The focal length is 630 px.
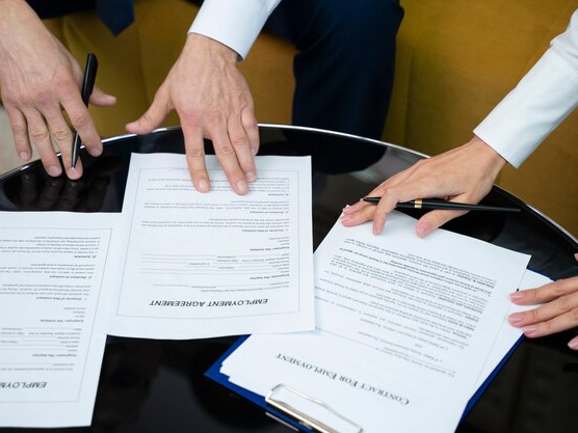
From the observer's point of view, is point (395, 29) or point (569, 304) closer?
point (569, 304)

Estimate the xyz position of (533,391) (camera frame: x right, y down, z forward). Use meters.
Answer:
(0.25, 0.18, 0.63)

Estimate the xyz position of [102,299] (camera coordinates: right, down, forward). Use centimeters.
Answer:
(-21, 9, 70)

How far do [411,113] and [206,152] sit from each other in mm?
661

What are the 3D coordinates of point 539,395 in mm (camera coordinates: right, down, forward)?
(251, 180, 627)

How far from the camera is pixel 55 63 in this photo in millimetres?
889

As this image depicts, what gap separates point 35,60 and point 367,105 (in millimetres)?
654

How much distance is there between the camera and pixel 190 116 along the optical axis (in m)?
0.88

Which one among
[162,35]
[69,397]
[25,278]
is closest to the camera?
[69,397]

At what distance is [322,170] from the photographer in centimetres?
90

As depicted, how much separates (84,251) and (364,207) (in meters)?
0.35

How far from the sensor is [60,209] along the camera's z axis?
83 cm

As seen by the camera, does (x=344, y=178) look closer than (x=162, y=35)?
Yes

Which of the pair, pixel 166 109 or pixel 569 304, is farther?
pixel 166 109

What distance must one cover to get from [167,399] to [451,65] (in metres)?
0.96

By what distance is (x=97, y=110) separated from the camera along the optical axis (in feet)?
5.64

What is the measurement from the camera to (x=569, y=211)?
51.0 inches

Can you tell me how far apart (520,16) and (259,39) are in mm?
565

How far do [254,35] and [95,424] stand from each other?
65 cm

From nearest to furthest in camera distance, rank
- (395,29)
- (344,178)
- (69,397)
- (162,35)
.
(69,397) → (344,178) → (395,29) → (162,35)

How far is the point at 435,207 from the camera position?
79 centimetres

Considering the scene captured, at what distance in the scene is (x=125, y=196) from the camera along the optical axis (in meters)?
0.84

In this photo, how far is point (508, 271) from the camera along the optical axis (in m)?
0.74
